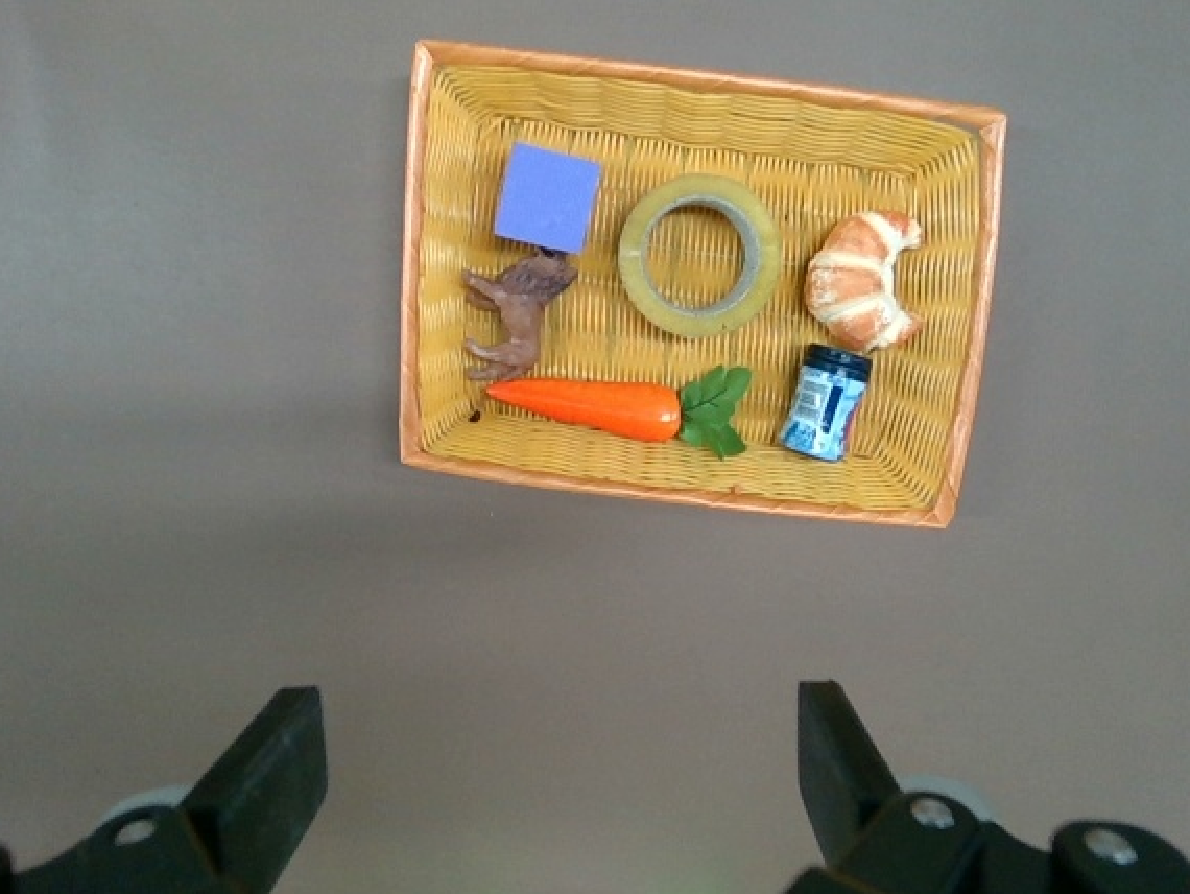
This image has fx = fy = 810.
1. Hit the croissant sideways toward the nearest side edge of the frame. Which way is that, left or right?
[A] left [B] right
[B] right
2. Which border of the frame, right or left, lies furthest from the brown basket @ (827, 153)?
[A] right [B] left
[B] left
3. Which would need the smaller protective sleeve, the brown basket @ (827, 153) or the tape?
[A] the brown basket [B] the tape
[B] the tape
